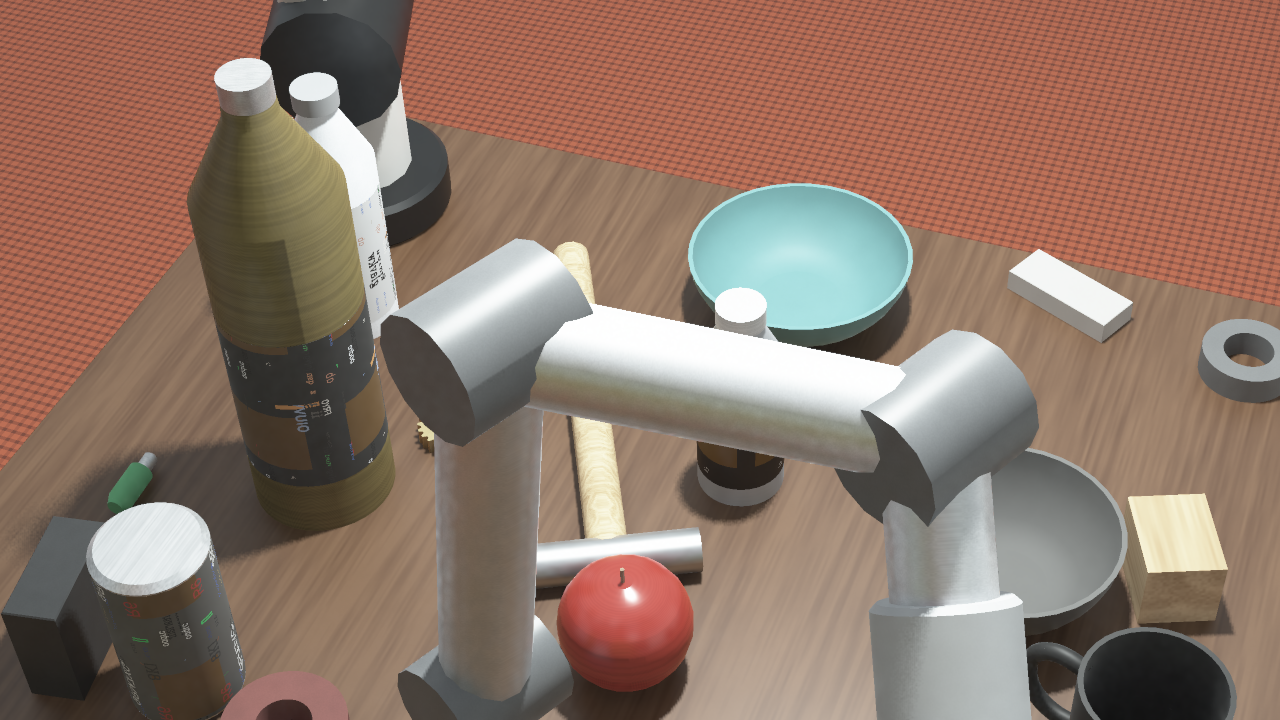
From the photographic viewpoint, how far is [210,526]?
49.66 inches

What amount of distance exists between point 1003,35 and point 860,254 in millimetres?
1650

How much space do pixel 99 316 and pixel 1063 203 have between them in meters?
1.254

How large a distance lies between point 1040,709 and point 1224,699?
0.103 meters

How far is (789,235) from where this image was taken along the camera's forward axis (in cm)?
142.0

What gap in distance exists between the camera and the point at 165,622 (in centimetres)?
108.6

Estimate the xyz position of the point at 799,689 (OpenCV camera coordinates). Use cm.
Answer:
(9.0, 18.7, 115.6)

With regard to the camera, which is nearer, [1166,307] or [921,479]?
[921,479]

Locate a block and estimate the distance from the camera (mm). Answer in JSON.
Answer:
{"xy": [1173, 559], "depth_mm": 1157}

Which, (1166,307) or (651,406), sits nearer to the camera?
(651,406)

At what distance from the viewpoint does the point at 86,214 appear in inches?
107.58

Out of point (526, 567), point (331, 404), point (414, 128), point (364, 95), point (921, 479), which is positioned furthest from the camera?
point (414, 128)

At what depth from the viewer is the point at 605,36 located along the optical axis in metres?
2.992

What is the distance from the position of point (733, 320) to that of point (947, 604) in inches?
14.72

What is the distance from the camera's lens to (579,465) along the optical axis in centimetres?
126.2

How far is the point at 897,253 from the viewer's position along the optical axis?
4.515 ft

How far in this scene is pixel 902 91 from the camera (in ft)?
9.414

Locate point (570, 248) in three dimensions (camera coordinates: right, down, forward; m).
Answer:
(-0.048, -0.077, 1.402)

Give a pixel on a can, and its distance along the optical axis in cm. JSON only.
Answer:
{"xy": [167, 611], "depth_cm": 108.1}
